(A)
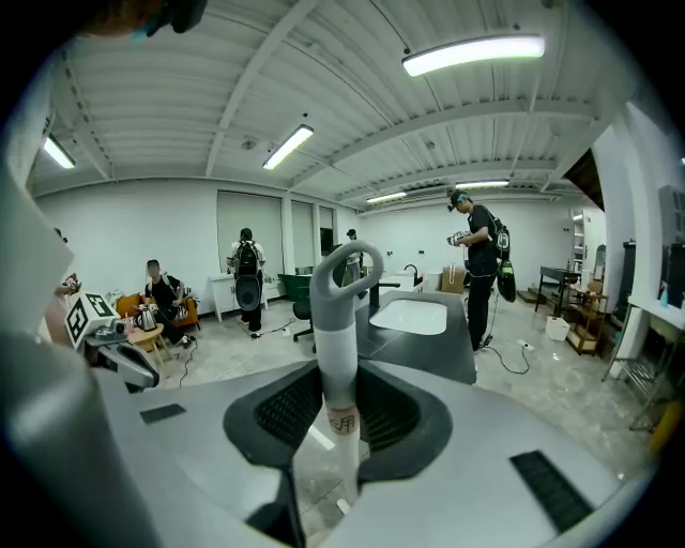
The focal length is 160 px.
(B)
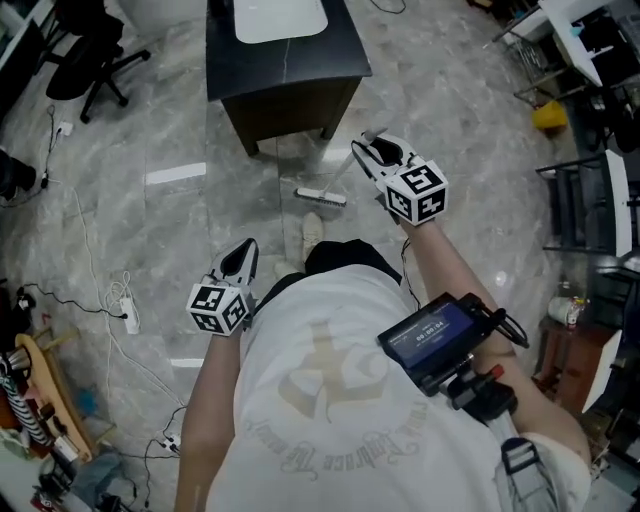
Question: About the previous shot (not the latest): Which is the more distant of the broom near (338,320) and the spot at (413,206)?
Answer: spot at (413,206)

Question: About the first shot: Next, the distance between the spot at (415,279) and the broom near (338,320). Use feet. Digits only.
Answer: 7.2

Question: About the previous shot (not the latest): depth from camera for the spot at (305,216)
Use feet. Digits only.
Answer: 13.7

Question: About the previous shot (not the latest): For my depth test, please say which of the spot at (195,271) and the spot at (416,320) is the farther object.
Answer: spot at (195,271)

